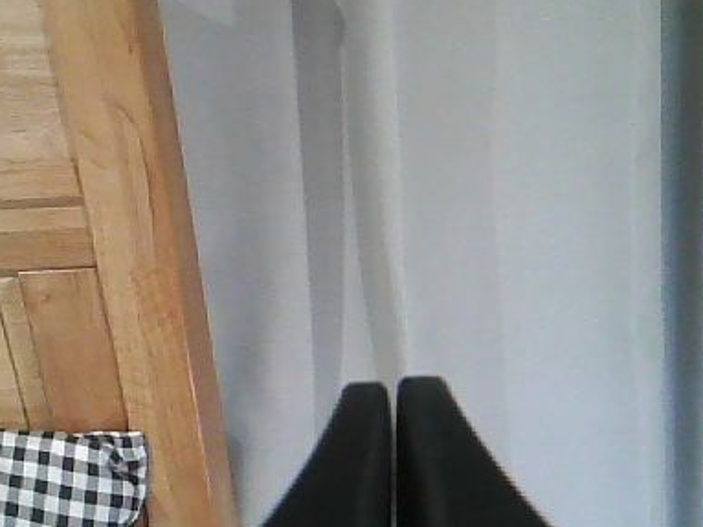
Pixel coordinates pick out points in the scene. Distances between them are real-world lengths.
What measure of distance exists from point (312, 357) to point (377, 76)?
28.1 cm

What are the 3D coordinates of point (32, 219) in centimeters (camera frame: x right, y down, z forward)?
(-23.6, -3.3, 68.9)

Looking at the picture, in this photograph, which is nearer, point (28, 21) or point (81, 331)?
point (28, 21)

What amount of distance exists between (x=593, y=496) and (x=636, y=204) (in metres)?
0.271

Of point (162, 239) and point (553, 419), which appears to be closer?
point (162, 239)

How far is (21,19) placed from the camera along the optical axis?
629mm

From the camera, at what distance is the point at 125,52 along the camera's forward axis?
0.623 m

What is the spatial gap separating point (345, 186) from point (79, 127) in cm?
23.3

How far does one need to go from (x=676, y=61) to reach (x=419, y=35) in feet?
0.823

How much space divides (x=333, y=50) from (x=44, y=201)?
256 mm

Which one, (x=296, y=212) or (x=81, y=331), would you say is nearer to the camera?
(x=81, y=331)

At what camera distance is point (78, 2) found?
1.988ft

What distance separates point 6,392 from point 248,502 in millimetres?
239

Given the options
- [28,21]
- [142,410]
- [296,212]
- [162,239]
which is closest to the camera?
[28,21]

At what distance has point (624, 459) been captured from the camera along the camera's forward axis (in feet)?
2.671

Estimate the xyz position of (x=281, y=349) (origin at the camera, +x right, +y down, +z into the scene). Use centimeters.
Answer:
(-6.3, 7.8, 84.2)

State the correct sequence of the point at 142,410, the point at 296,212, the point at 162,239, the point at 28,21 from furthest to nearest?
the point at 296,212 → the point at 142,410 → the point at 162,239 → the point at 28,21

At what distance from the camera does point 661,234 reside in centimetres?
75.5

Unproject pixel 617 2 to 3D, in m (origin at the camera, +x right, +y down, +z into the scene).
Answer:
(0.207, -0.203, 0.696)

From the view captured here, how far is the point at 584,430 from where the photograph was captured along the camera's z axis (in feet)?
2.665

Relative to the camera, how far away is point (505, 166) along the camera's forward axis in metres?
0.756

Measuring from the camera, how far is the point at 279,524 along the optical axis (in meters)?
0.086

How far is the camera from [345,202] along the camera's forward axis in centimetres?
78.9
